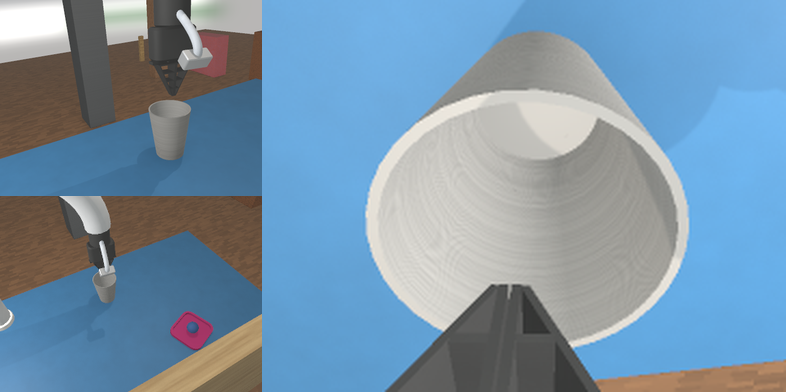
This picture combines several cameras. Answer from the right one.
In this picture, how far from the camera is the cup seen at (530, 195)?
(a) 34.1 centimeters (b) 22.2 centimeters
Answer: b
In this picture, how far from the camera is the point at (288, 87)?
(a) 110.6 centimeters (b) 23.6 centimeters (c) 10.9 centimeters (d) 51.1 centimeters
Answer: b
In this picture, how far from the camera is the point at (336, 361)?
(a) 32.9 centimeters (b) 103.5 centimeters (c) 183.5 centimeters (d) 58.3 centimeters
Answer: a
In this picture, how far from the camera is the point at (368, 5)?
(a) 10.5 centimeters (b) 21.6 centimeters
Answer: b
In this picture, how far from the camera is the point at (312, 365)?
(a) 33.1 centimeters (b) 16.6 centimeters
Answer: a
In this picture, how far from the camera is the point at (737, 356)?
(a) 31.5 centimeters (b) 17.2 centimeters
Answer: a
